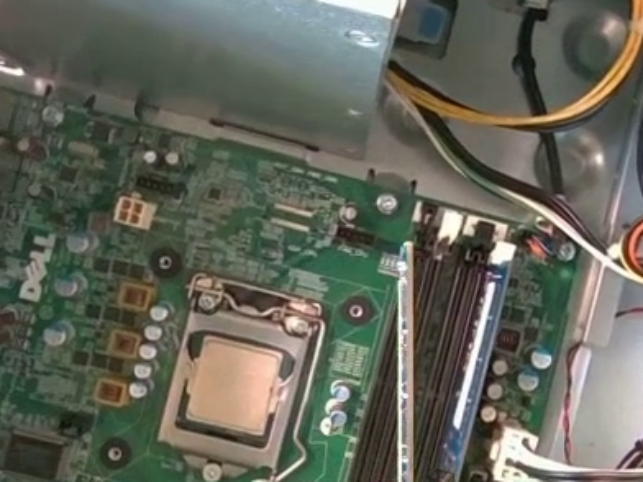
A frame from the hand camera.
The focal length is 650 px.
(1) For my lab report, what is the width of the CPU socket at 251,340? (Unit: cm)
Solution: roughly 5.1 cm
